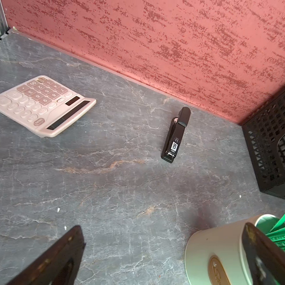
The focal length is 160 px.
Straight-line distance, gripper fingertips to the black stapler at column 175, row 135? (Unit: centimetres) 30.8 centimetres
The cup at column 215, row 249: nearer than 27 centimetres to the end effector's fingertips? yep
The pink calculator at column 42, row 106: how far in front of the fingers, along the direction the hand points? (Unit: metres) 0.242 metres
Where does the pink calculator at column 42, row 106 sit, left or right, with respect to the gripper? left
